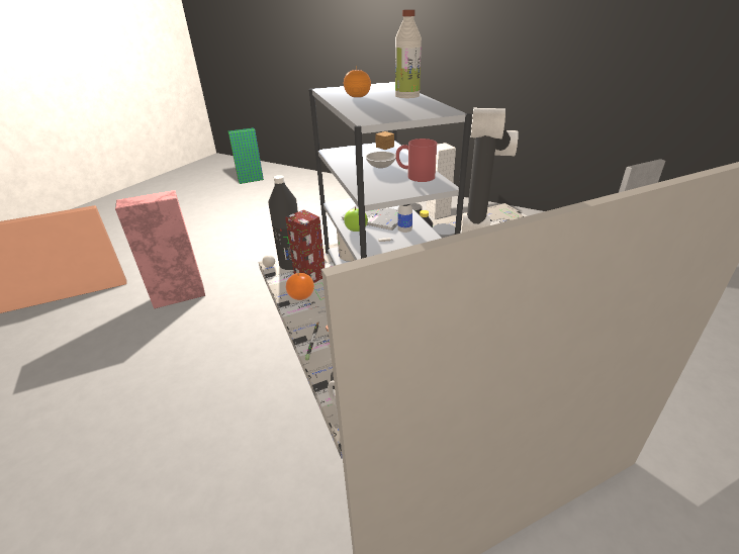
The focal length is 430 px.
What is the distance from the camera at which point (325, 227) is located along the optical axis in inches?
57.77

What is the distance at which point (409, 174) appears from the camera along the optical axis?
109.1 centimetres

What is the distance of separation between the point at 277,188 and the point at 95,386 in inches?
54.73

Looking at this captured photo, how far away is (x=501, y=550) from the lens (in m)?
1.341

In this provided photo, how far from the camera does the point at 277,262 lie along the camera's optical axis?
4.876 feet

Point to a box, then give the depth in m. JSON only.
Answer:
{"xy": [305, 244], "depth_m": 1.282}

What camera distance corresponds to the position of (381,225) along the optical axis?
4.119 feet

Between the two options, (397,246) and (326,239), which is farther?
(326,239)

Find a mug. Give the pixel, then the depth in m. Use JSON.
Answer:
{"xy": [420, 159], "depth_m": 1.049}

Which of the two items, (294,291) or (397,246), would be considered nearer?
(397,246)

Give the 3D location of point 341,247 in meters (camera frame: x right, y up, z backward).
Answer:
(-0.094, 0.100, -1.420)

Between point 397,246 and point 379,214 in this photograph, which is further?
point 379,214

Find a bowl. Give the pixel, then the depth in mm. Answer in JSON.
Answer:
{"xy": [380, 157], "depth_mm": 1209}

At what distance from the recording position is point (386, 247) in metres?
1.166

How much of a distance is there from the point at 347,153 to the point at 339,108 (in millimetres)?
282

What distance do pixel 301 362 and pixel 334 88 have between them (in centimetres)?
77.5

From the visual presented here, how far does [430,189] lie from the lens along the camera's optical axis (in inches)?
40.91

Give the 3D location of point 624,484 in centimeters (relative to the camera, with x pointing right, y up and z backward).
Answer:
(90.0, -73.3, -149.4)

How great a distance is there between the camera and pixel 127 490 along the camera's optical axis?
1558mm

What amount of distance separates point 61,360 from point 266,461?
1243mm
